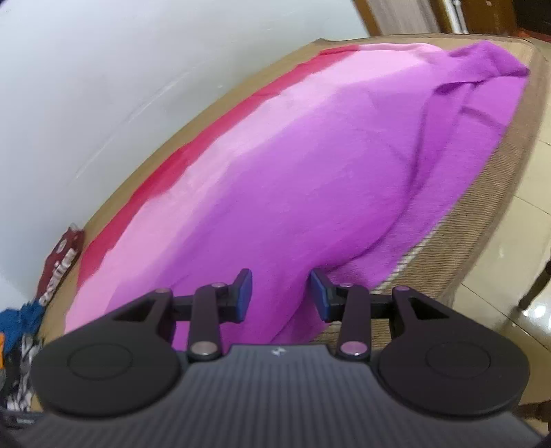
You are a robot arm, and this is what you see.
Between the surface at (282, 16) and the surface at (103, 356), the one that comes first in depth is the surface at (103, 356).
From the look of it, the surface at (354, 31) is 912 mm from the camera.
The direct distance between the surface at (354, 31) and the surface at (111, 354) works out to 1371 mm.
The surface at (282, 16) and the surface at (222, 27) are 257 mm apart.
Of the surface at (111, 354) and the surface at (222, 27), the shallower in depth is the surface at (111, 354).
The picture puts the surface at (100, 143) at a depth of 688 mm.
